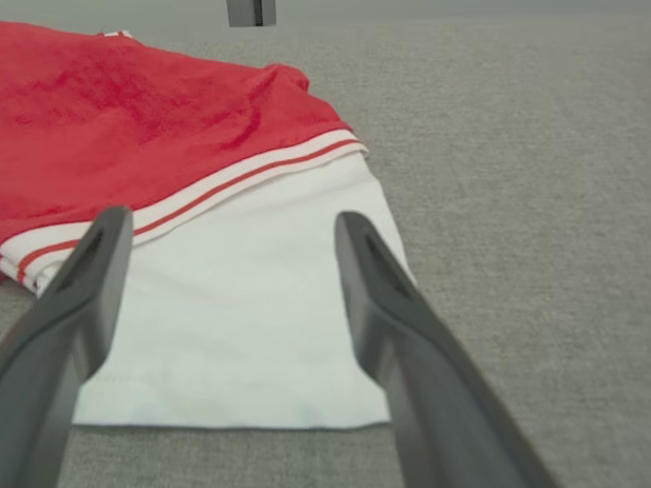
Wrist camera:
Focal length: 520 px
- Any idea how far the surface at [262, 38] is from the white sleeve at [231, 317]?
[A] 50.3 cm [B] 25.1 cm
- B
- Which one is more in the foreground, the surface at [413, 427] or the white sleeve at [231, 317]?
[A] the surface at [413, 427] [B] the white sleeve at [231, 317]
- A
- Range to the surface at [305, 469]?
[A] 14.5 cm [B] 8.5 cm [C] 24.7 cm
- A
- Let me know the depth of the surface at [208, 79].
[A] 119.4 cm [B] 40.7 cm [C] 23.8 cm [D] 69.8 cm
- C
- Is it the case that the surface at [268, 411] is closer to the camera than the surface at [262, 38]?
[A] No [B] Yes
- B
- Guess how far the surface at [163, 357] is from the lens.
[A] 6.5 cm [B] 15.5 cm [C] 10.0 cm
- B
